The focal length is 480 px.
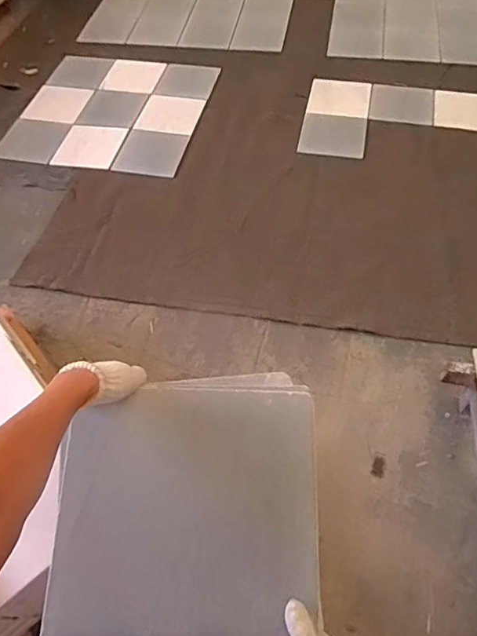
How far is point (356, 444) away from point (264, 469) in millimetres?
976

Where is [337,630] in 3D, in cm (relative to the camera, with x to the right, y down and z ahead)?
(25.0, 78.5, 118.7)

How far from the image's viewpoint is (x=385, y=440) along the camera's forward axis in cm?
148.7

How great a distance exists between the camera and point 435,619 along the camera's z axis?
118.1cm

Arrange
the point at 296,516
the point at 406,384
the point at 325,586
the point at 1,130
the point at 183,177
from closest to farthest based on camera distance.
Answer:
1. the point at 296,516
2. the point at 325,586
3. the point at 406,384
4. the point at 183,177
5. the point at 1,130

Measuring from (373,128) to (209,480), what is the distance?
217.1cm

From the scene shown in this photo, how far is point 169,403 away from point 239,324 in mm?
1159

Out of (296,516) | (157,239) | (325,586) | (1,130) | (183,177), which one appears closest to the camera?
(296,516)

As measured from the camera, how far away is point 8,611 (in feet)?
3.218

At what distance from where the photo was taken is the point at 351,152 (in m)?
2.284

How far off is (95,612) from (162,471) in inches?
6.44

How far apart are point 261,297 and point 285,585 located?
1338mm

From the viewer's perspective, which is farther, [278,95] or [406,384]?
[278,95]

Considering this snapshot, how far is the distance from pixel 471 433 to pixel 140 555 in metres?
1.230

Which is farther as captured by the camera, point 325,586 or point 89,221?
point 89,221

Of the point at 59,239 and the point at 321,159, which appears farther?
the point at 321,159

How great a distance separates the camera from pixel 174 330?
1761mm

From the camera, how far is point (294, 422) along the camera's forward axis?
0.591m

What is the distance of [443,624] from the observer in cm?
117.5

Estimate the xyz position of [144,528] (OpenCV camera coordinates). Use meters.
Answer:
(-0.109, 0.246, 0.550)

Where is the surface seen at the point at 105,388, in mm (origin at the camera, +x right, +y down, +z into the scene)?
(-153, 81, 547)

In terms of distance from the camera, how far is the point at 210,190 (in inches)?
85.63

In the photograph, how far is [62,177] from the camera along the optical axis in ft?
7.459
